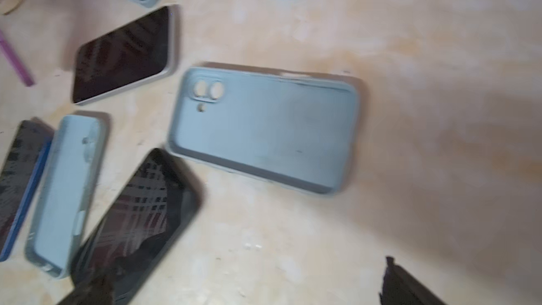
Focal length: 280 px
### From the camera's view, which way would the dark phone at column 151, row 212 have to be slid to move it away from the gripper, left or right?
(a) right (b) left
(b) left

### Which sideways direction, left or right, would not bring the gripper nearer to the dark phone as the camera sees it?
(a) left (b) right
(b) right

